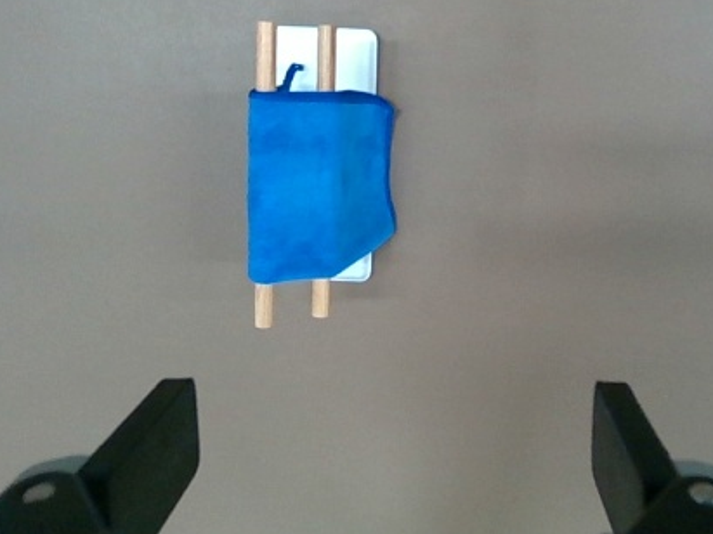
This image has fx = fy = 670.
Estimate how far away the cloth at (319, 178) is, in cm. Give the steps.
Actual size: about 15.0 cm
Endpoints: (318, 92), (322, 277)
Apparent size = sqrt((322 - 318)^2 + (277 - 92)^2) = 185 px
Depth = focal length * actual size / apparent size = 670 * 15.0 / 185 = 54.3 cm
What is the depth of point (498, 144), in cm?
64.6
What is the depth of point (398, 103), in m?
0.642
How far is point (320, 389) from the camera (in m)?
0.681
